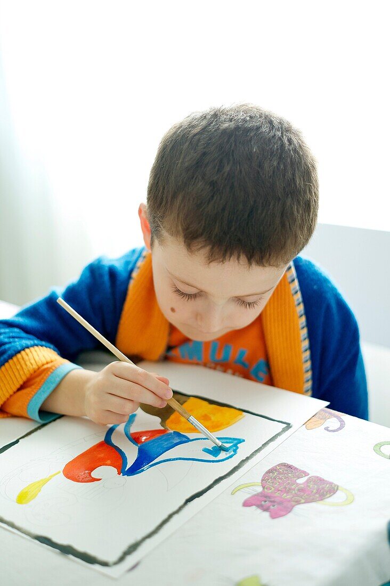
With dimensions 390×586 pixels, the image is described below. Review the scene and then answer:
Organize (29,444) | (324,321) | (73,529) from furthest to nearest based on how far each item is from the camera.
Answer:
1. (324,321)
2. (29,444)
3. (73,529)

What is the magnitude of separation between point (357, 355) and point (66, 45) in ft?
3.40

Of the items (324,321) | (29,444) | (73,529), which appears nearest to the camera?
(73,529)

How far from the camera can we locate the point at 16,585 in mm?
475

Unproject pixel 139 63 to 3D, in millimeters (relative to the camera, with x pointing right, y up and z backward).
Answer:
(-121, 499, -1335)

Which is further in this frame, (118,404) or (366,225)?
(366,225)

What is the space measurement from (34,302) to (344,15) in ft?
2.30

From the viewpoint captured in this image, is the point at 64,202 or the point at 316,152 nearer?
the point at 316,152

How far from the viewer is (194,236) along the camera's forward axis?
2.19ft

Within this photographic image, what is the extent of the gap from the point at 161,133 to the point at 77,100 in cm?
28

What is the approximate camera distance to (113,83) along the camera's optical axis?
4.59 feet

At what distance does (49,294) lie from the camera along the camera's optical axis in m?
0.90

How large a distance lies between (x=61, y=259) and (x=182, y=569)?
1334 millimetres

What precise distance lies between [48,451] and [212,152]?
1.21ft

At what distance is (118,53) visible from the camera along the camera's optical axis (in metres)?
1.36

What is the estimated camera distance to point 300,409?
28.9 inches

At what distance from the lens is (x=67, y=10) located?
4.69 feet

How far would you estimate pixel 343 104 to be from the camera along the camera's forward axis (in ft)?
3.58

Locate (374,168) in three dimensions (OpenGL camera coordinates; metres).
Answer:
(0.32, 0.23, -1.11)

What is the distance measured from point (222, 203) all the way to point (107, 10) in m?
0.90

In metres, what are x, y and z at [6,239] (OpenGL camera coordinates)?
(-0.56, 0.16, -1.83)

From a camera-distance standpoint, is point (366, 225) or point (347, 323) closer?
point (347, 323)

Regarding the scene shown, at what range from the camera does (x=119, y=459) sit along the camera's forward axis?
0.64 meters
